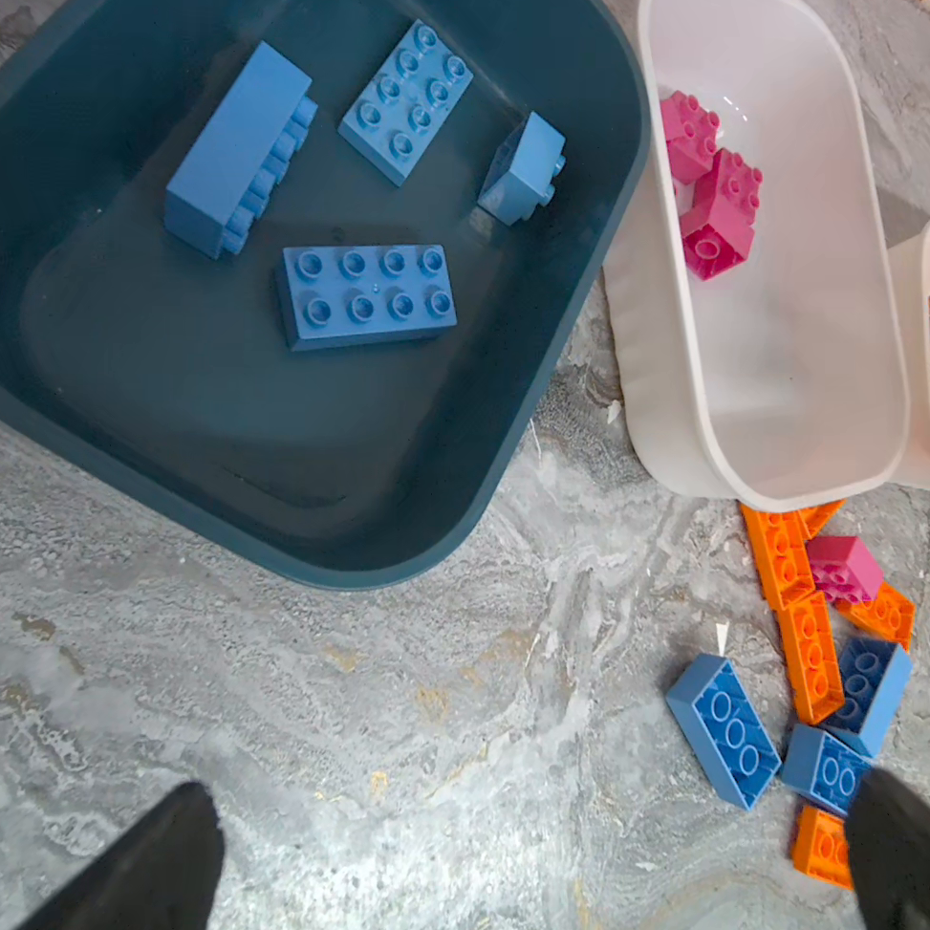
Q: Should you shift left or right to be lined up with the white container at pixel (763, 373)?
A: The white container at pixel (763, 373)? right.
Q: What translation, sideways and vertical only, points the jaws at the pink brick at pixel (693, 126)? In centimetres, please.
A: Roughly 9.2cm to the right and 7.6cm up.
Q: do i go right to grab the dark teal container at pixel (330, 461)?
A: no
Q: From the tips of the fingers, how far forward along the approach axis is the dark teal container at pixel (330, 461)? In centimetres, please.
A: 15.9cm in the pointing direction.
Q: After a 20cm push forward along its pointing axis, is the end effector still shy of the white container at pixel (763, 373)?
A: yes
